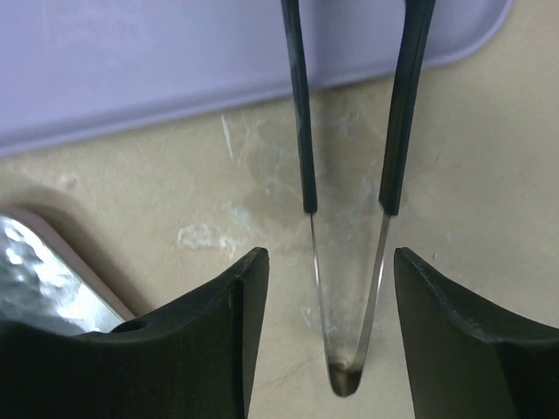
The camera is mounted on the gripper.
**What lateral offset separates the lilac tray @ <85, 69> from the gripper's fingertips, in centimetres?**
left: 10.2

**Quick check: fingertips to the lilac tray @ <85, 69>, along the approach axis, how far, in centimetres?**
6.3

